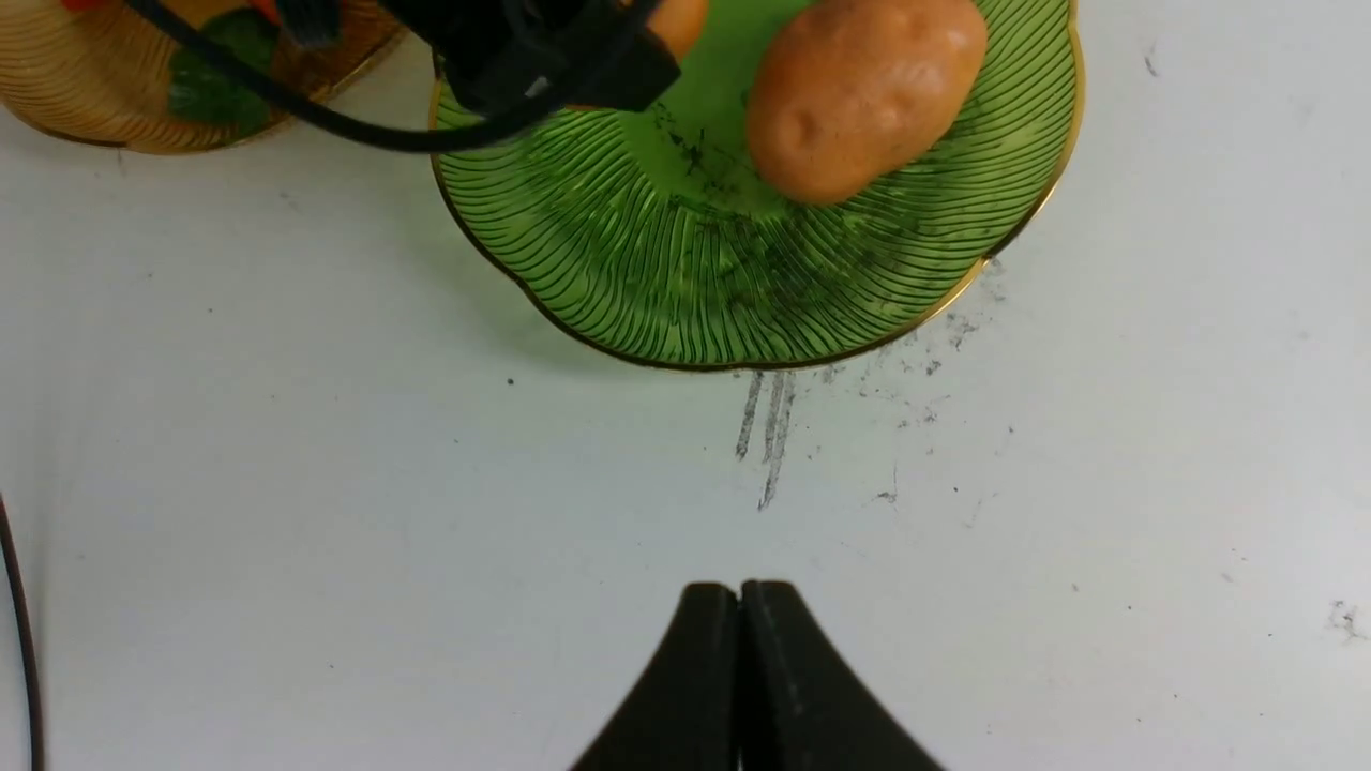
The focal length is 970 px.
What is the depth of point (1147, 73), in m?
0.387
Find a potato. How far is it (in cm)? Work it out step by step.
Position in the image: (869, 67)
Opposite edges: (748, 102), (963, 102)
Apparent size = 963 - 748 = 215 px
Physical size ≈ 7.8 cm
Distance from the camera = focal length × physical size / apparent size = 970 × 7.8 / 215 = 35.2 cm
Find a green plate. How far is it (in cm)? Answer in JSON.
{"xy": [697, 274], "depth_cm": 39.3}
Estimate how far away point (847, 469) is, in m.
0.376
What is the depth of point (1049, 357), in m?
0.373
